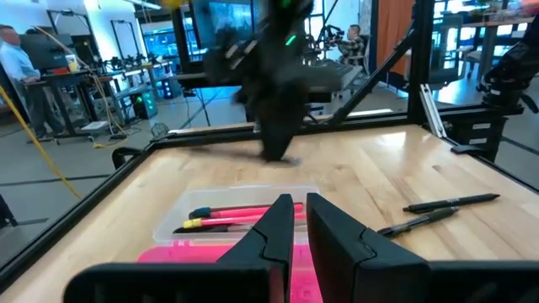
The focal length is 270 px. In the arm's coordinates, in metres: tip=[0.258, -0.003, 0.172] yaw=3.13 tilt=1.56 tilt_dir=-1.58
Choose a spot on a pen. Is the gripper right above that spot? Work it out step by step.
Pen: pixel (392, 231)
Going straight down, the gripper lands: below the image
Error right in the image ≈ 0.127 m
Error up in the image ≈ 0.195 m
Image right, in the arm's axes = (cos(yaw), sin(yaw)) = (cos(3.13), sin(3.13)) = (-1.000, 0.012)
Image up, in the arm's axes = (-sin(yaw), cos(yaw)) = (-0.012, -1.000)
Move = error right × image right + error up × image up = 0.127 × (-1.000, 0.012) + 0.195 × (-0.012, -1.000) = (-0.129, -0.193) m
New position = tip + move = (0.258, -0.003) + (-0.129, -0.193) = (0.129, -0.196) m
Distance to move = √((-0.129)² + (-0.193)²) = 0.232 m
Lined up (within 0.02 m)? 0.232 ≥ 0.02, so no
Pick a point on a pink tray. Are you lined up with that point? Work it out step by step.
Pink tray: pixel (178, 253)
Going straight down, the gripper lands: below the image
Error right in the image ≈ -0.135 m
Error up in the image ≈ 0.158 m
Image right, in the arm's axes = (cos(yaw), sin(yaw)) = (cos(3.13), sin(3.13)) = (-1.000, 0.012)
Image up, in the arm's axes = (-sin(yaw), cos(yaw)) = (-0.012, -1.000)
Move = error right × image right + error up × image up = -0.135 × (-1.000, 0.012) + 0.158 × (-0.012, -1.000) = (0.133, -0.160) m
New position = tip + move = (0.258, -0.003) + (0.133, -0.160) = (0.391, -0.163) m
Distance to move = √(0.133² + (-0.160)²) = 0.208 m
Lined up (within 0.02 m)? 0.208 ≥ 0.02, so no
